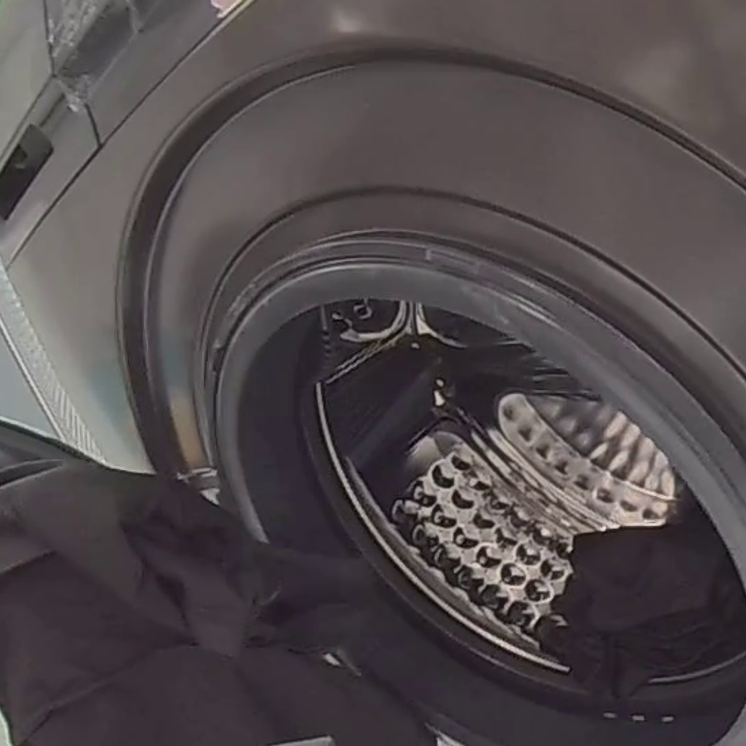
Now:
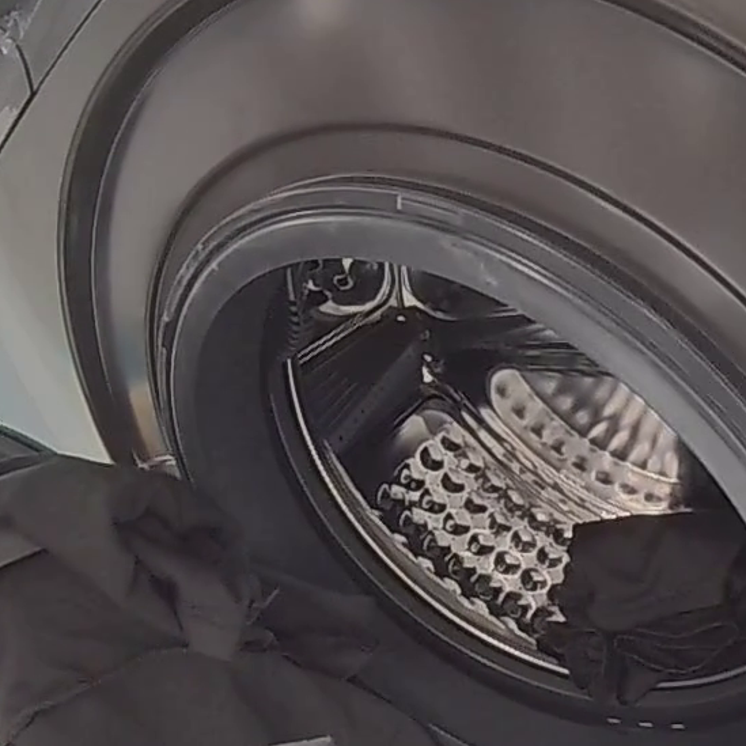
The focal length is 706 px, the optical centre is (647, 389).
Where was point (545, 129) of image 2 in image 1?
[545, 199]
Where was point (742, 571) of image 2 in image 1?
[726, 576]
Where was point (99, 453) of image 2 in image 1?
[142, 464]
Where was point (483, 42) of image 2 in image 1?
[495, 130]
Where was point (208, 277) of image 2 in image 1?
[257, 312]
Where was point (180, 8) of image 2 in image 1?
[238, 85]
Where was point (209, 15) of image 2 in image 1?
[265, 93]
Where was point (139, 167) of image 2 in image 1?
[195, 215]
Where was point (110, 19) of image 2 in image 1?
[174, 89]
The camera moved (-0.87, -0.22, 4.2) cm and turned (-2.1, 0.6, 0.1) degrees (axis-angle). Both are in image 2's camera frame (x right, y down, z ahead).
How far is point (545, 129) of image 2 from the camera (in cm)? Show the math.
Same point in image 1: (545, 199)
Lens distortion: too large to triangulate
Estimated depth: about 16.4 cm
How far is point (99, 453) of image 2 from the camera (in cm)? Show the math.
Same point in image 1: (142, 464)
Lens distortion: too large to triangulate
Estimated depth: about 34.9 cm
